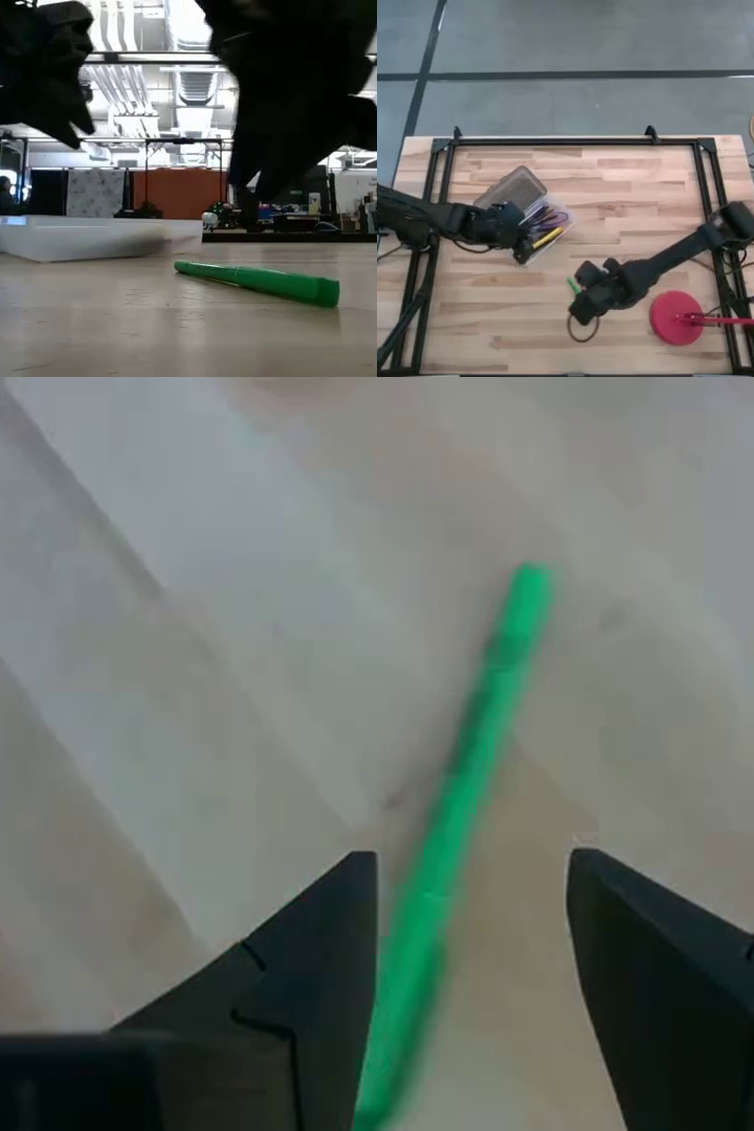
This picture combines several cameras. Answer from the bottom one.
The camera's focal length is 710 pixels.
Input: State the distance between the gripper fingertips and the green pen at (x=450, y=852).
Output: Approximately 4.9 cm.
